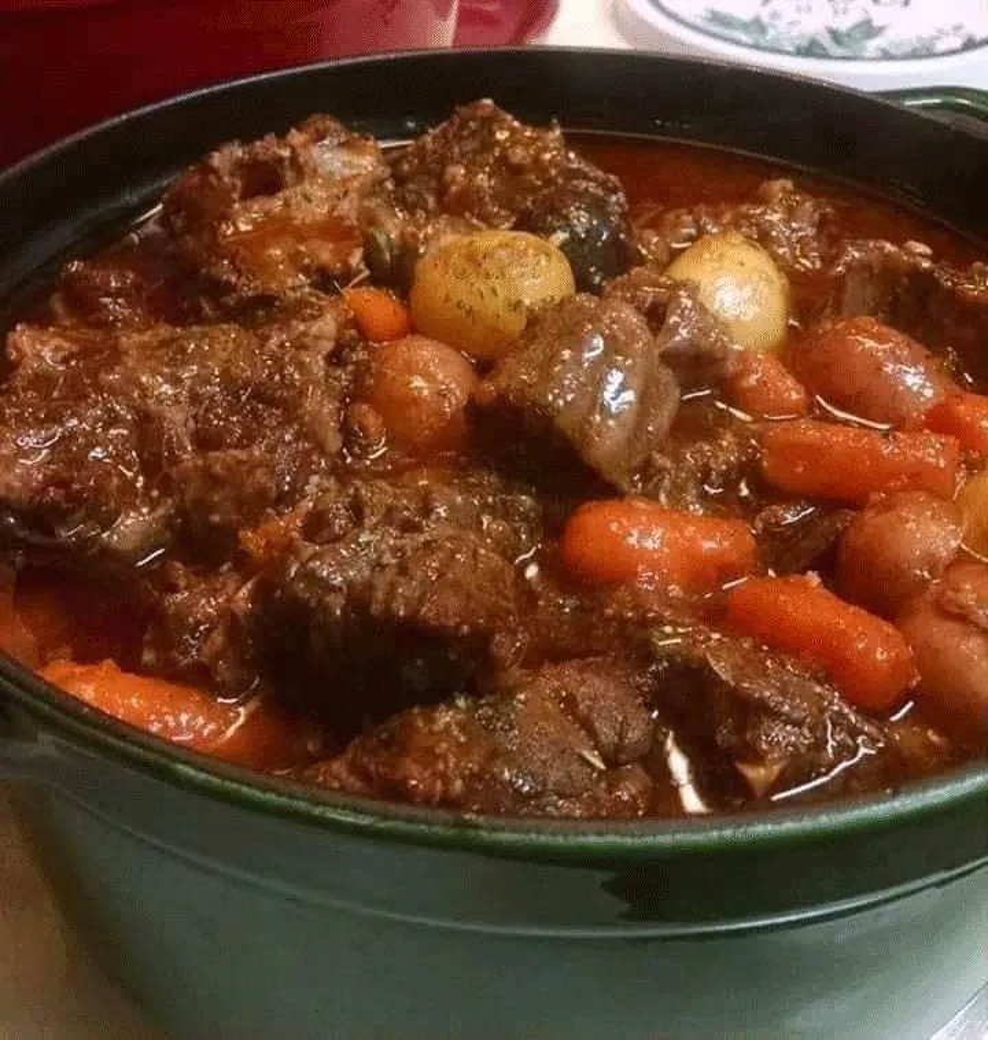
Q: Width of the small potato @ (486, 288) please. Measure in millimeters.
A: 32
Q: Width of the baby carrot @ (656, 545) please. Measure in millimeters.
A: 17
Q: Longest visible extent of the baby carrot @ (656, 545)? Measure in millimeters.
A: 46
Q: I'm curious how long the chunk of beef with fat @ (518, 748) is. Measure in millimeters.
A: 73
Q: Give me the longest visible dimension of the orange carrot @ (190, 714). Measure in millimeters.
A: 63
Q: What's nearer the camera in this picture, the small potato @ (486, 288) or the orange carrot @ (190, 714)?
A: orange carrot
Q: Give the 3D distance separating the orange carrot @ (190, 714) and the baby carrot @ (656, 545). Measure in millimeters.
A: 117
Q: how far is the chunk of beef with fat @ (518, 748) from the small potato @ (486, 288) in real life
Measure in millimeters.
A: 166
